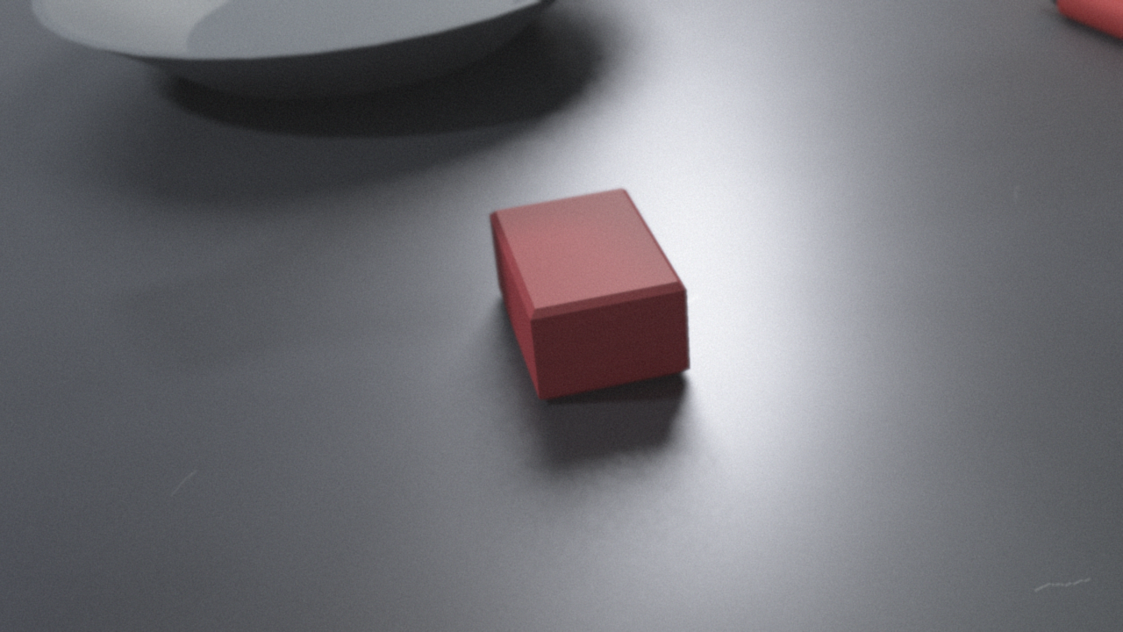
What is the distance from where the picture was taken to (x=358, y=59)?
1.037ft

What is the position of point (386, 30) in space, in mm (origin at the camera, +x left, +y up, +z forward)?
(49, 81, 374)

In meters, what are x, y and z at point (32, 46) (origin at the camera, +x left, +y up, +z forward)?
(0.160, 0.081, 0.400)

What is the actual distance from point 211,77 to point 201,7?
0.258 feet

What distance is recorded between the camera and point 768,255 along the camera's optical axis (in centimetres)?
25.7

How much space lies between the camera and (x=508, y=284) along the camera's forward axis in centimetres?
23.5

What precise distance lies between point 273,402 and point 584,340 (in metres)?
0.056

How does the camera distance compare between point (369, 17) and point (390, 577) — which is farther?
point (369, 17)

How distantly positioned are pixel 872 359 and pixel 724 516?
4.7 centimetres

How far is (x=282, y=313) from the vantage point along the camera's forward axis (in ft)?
0.835

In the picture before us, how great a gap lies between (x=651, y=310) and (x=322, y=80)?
14.8cm

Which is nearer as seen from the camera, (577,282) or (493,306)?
(577,282)

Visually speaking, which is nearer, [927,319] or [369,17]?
[927,319]

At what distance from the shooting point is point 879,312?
0.237 metres

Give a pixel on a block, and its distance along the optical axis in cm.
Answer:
(590, 293), 21.6 cm

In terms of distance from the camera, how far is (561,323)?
0.703 feet

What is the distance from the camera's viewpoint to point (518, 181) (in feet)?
0.965

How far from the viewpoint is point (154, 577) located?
19.4 centimetres
